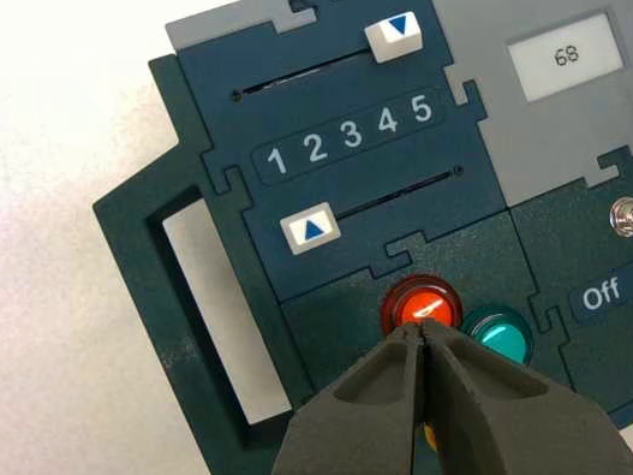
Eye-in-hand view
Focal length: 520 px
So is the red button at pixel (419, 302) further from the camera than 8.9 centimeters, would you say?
yep
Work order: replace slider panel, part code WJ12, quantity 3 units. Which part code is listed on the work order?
WJ12
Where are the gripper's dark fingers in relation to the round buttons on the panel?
The fingers are closed together right over the buttons, but whether they are touching one is hard to tell.
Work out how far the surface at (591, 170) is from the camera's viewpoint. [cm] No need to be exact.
21
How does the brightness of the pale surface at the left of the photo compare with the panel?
The pale surface is brightly lit, while the panel looks much darker.
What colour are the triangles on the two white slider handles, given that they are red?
They're blue, not red.
